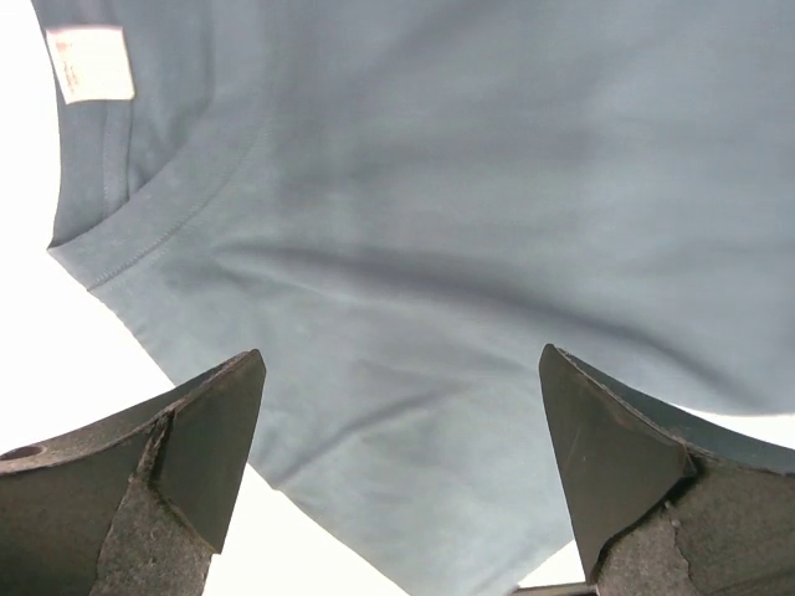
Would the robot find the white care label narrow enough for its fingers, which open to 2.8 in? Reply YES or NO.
YES
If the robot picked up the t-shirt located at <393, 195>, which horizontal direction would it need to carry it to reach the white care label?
left
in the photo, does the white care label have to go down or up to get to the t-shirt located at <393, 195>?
down
